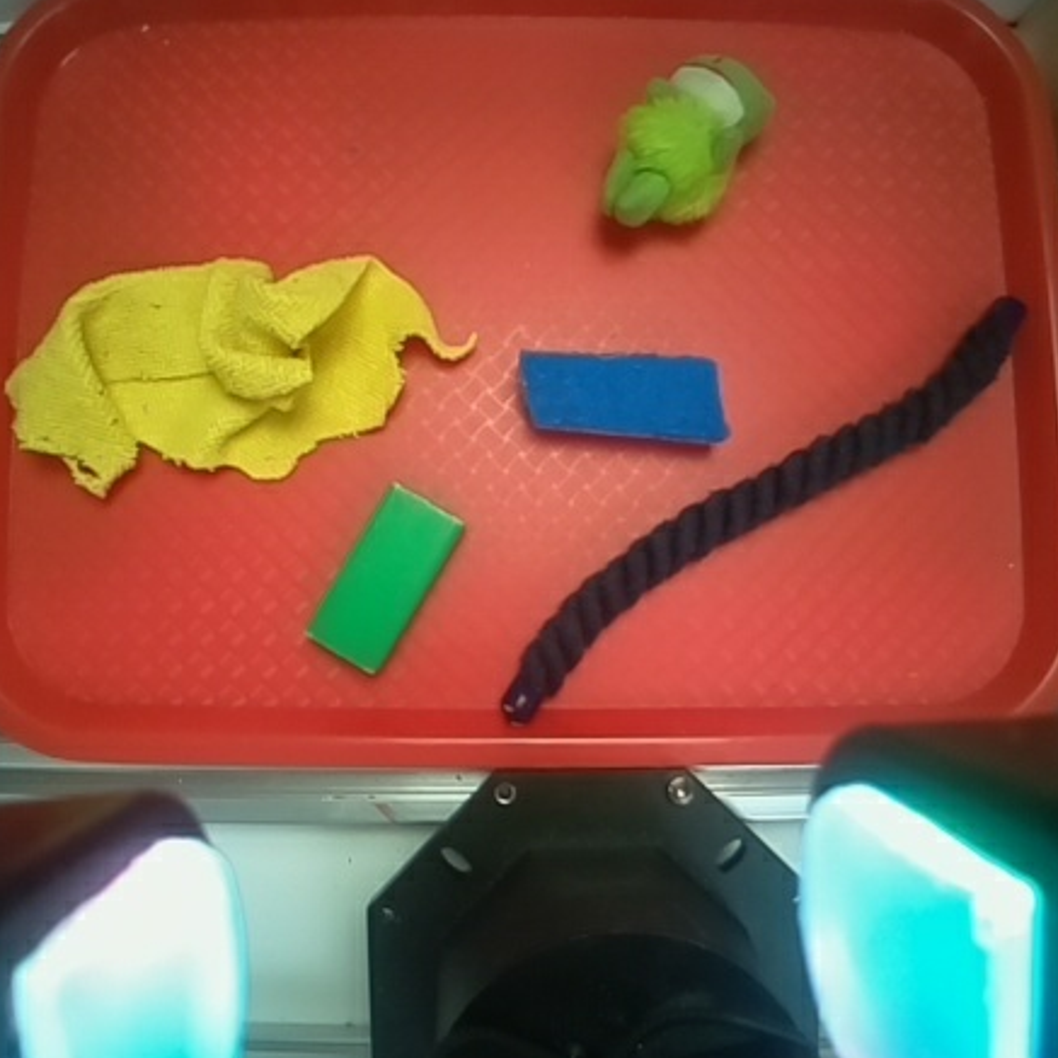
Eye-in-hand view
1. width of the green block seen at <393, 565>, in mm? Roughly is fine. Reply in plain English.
The span of the green block seen at <393, 565> from edge to edge is 29 millimeters.
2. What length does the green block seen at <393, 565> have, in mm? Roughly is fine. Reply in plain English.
End to end, the green block seen at <393, 565> spans about 59 millimeters.
